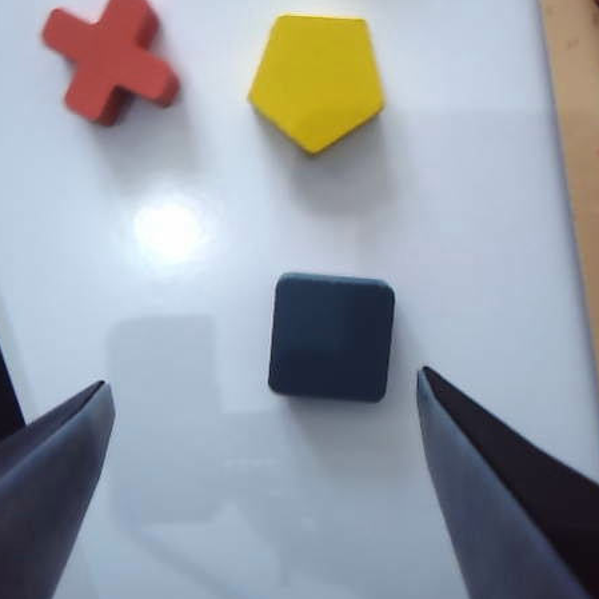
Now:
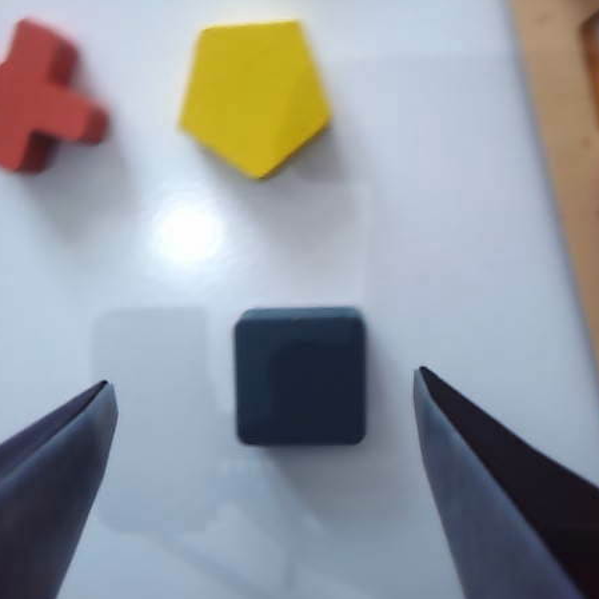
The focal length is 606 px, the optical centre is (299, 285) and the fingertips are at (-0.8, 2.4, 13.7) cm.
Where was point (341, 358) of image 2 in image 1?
[371, 321]
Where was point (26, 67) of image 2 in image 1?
[117, 28]
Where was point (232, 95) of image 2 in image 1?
[299, 77]
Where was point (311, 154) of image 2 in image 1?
[359, 139]
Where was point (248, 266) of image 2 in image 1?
[293, 232]
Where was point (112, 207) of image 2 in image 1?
[174, 165]
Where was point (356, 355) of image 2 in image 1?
[386, 319]
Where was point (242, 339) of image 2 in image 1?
[283, 296]
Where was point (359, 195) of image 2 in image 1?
[399, 182]
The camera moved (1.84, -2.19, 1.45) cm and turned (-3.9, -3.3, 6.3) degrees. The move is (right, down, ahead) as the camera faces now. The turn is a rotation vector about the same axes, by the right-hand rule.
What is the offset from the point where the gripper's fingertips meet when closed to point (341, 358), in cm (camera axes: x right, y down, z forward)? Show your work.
Match in image 1: (371, 321)
Lens distortion: small
Corrected for the turn = (371, 321) rotated by (3.9, 3.3, -6.3) degrees = (408, 270)
Disparity in y = 270 − 358 = -88 px
Pixels from centre = 270 − 285 = -15 px
Depth = (focal length × move down − pixels from centre × move ahead) / disparity = (606 × (-2.19) − (-15) × 1.45) / (-88) = (-1327.14 − (-21.75)) / (-88) = -1305.39 / (-88) = 14.8 cm
Right of the camera = (x − centre x) × depth / focal length = (341 − 299) × 14.8 / 606 = 1.0 cm
Down from the camera = (y − centre y) × depth / focal length = (358 − 285) × 14.8 / 606 = 1.8 cm
From the fingertips = (right, down, depth) − fingertips = (1.0, 1.8, 14.8) − (-0.8, 2.4, 13.7) = (1.8, -0.6, 1.1) cm
Is that point where the fingertips would close? maybe
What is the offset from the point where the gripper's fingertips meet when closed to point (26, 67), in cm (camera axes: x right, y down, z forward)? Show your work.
Match in image 1: (117, 28)
Lens distortion: small
Corrected for the turn = (117, 28) rotated by (3.9, 3.3, -6.3) degrees = (120, 3)
Disparity in x = 120 − 26 = 94 px
Pixels from centre = 120 − 299 = -179 px
Depth = (focal length × move right − pixels from centre × move ahead) / disparity = (606 × 1.84 − (-179) × 1.45) / 94 = (1115.04 − (-259.55)) / 94 = 1374.59 / 94 = 14.6 cm
Right of the camera = (x − centre x) × depth / focal length = (26 − 299) × 14.6 / 606 = -6.6 cm
Down from the camera = (y − centre y) × depth / focal length = (67 − 285) × 14.6 / 606 = -5.3 cm
From the fingertips = (right, down, depth) − fingertips = (-6.6, -5.3, 14.6) − (-0.8, 2.4, 13.7) = (-5.8, -7.7, 0.9) cm
Is that point where the fingertips would close? no
